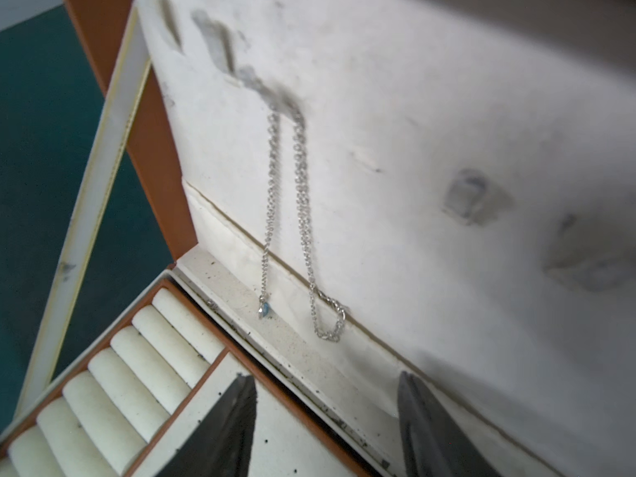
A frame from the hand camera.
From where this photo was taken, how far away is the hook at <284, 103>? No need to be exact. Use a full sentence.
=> Along the camera's viewing axis, the hook at <284, 103> is 0.08 metres out.
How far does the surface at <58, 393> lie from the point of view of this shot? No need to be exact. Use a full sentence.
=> Relative to the camera, the surface at <58, 393> sits at a depth of 0.16 metres.
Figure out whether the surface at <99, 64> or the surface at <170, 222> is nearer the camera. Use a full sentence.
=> For the surface at <170, 222> versus the surface at <99, 64>, closer to the camera is the surface at <99, 64>.
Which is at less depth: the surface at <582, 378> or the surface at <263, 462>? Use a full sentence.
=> Of the surface at <582, 378> and the surface at <263, 462>, nearest the camera position is the surface at <582, 378>.
